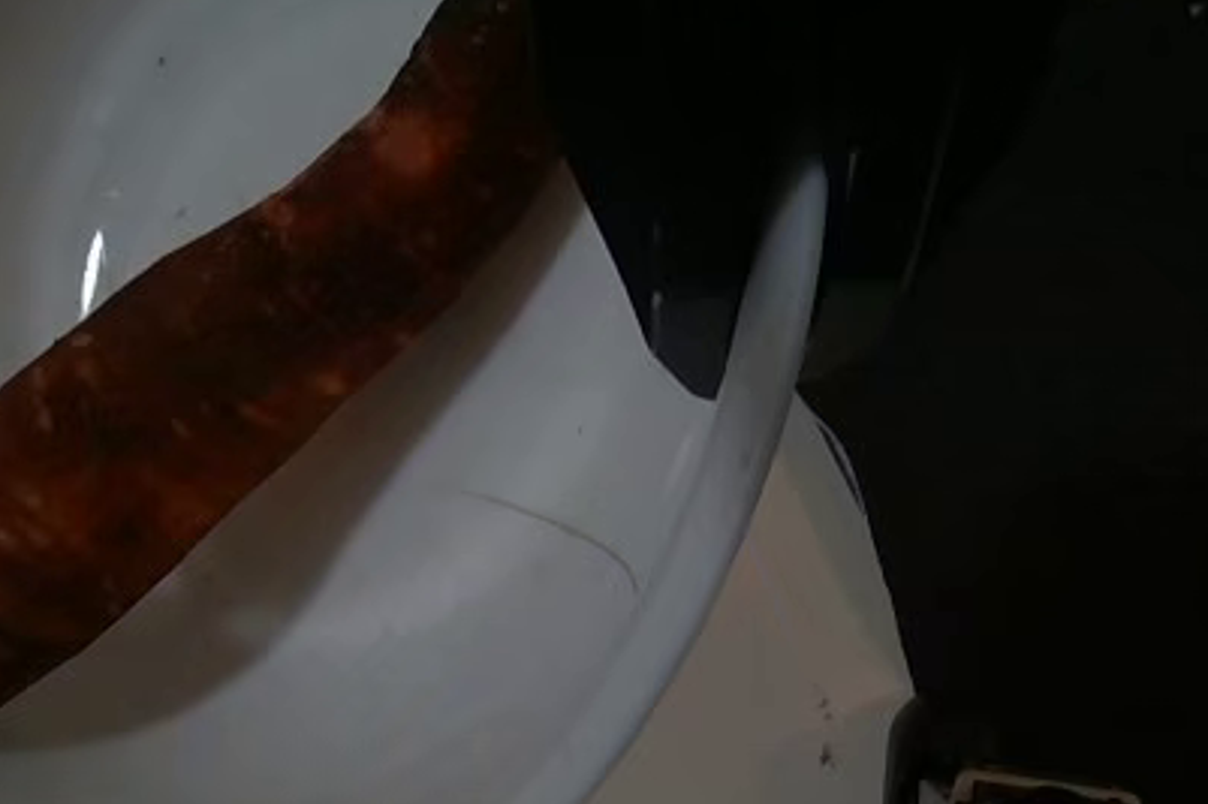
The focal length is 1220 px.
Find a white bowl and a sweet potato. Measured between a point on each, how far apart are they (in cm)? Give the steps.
White bowl: at (233, 676), depth ~ 14.0 cm
Sweet potato: at (143, 417), depth ~ 13.2 cm
Difference across the image ~ 3.0 cm
Depth difference = 14.0 - 13.2 = 0.8 cm
Total distance = sqrt(difference across the image**2 + depth difference**2) = sqrt(3.0**2 + 0.8**2) = 3.1 cm
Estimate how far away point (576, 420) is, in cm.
12.6
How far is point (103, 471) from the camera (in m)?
0.134
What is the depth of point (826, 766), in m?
0.585
